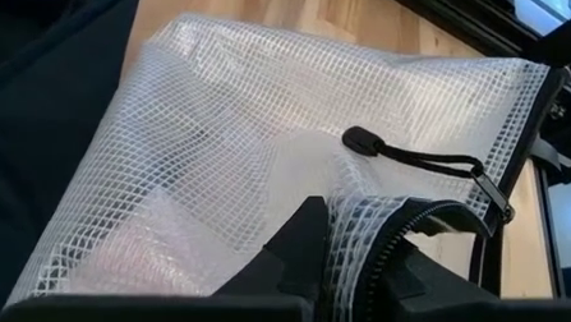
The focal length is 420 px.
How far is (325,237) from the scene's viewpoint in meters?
0.084

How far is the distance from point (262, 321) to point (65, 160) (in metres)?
0.188

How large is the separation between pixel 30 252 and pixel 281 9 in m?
0.274

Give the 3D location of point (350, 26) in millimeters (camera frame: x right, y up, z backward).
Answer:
(63, 131, -397)

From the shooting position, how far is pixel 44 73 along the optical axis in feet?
0.643

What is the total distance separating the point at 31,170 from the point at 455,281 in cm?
18.4

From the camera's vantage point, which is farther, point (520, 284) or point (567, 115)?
point (567, 115)

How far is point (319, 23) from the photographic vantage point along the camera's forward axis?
37.7cm

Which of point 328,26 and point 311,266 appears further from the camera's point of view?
point 328,26

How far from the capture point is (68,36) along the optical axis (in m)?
0.204

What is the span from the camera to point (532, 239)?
396 millimetres

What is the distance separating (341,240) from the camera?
0.082 metres

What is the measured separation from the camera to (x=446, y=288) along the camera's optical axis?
6.2cm

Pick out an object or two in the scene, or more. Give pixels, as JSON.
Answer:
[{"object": "white mesh pouch", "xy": [257, 157]}]

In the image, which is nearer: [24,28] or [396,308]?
[396,308]

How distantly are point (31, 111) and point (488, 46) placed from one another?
1.597ft

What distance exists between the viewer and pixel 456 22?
0.470 metres

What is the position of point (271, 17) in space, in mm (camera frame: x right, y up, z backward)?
(-12, 123, -351)
